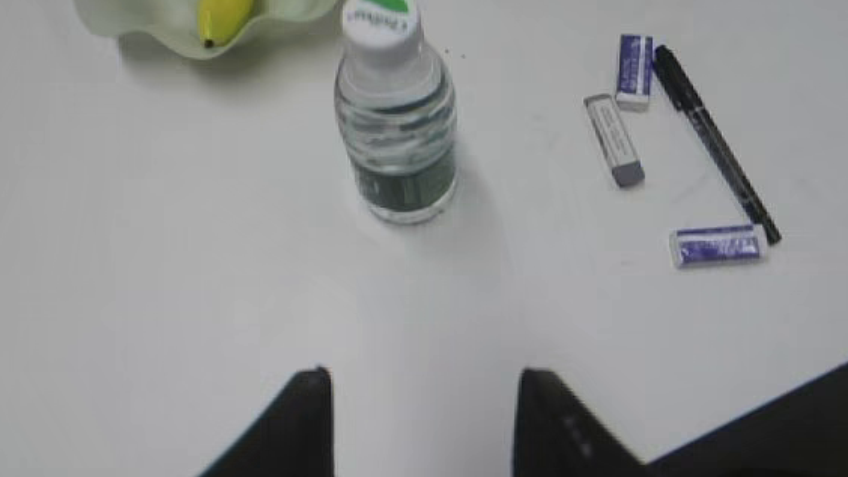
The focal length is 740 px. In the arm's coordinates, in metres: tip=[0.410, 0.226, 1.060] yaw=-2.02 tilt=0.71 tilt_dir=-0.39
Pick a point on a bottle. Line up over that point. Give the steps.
Bottle: pixel (393, 86)
Where the gripper would land: (438, 467)
Offset right in the picture ≈ -0.017 m
Offset up in the picture ≈ 0.150 m
Picture right, in the arm's axes = (cos(yaw), sin(yaw)) = (cos(-2.02), sin(-2.02)) = (-0.434, -0.901)
Picture up, in the arm's axes = (-sin(yaw), cos(yaw)) = (0.901, -0.434)
Move = offset right × picture right + offset up × picture up = -0.017 × (-0.434, -0.901) + 0.150 × (0.901, -0.434) = (0.143, -0.050) m
New position = tip + move = (0.410, 0.226) + (0.143, -0.050) = (0.553, 0.176) m
Length of the move = √(0.143² + (-0.050)²) = 0.151 m
Already lined up (within 0.02 m)? 0.151 ≥ 0.02, so no
